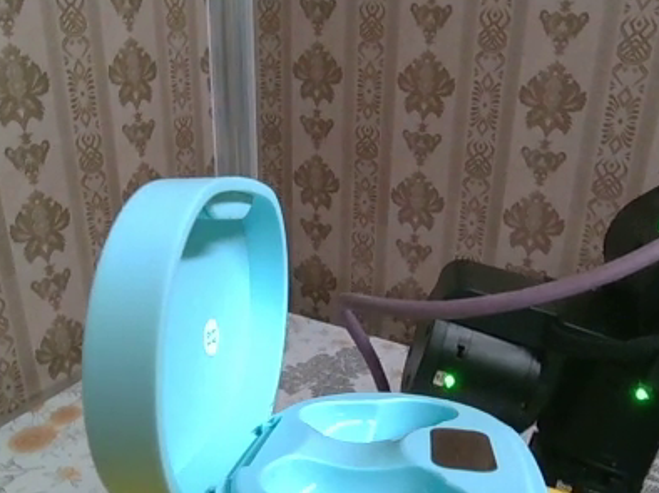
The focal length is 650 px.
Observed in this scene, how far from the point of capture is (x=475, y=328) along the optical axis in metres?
0.280

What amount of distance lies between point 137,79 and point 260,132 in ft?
0.589

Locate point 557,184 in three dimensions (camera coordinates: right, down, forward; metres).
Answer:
(0.244, -0.066, 0.688)

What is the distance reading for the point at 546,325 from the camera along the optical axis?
274mm

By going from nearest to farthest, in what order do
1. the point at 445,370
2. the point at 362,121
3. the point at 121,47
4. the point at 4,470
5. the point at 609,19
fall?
the point at 445,370, the point at 4,470, the point at 609,19, the point at 121,47, the point at 362,121

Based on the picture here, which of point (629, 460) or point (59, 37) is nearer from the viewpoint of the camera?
point (629, 460)

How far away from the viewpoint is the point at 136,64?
0.739m

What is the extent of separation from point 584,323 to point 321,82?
0.589 meters

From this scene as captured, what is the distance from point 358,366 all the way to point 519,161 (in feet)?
0.941

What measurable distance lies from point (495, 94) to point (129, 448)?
0.683 metres

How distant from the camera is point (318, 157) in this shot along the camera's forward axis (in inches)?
32.96

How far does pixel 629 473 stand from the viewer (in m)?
0.280

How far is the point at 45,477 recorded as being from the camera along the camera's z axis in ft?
1.817

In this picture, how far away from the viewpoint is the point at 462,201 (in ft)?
2.465

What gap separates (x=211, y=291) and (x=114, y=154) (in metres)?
0.686

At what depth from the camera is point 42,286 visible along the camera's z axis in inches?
26.88

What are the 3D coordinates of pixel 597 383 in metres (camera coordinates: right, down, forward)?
(0.120, 0.061, 0.281)

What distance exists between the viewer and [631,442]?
27.7 cm

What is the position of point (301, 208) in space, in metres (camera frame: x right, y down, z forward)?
(-0.035, -0.050, 0.876)

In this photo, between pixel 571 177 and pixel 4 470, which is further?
pixel 571 177

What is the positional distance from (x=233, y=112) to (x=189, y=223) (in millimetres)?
811

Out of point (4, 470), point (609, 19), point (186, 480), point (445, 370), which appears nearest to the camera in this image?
point (186, 480)

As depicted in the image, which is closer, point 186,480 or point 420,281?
point 186,480
